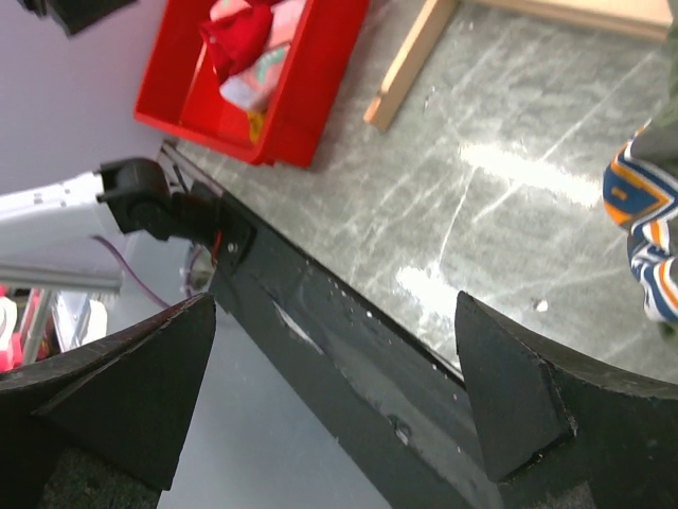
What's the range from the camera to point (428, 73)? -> 15.0 inches
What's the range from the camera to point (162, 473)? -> 4.3 inches
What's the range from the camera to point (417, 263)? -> 14.0 inches
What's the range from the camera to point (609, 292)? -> 10.1 inches
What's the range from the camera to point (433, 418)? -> 12.5 inches
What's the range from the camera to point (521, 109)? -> 12.4 inches
